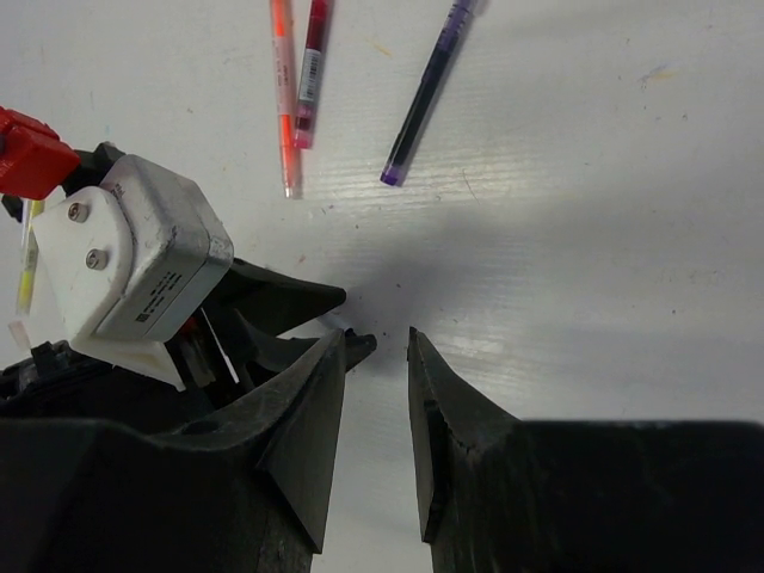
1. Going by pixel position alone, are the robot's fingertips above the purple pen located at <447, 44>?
no
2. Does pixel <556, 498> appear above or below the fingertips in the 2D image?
below
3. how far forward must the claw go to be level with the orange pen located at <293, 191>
16.3 centimeters
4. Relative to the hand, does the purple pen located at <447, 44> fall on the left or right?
right
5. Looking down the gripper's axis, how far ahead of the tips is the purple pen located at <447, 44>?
17.1 centimeters
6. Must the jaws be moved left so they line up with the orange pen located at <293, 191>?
yes
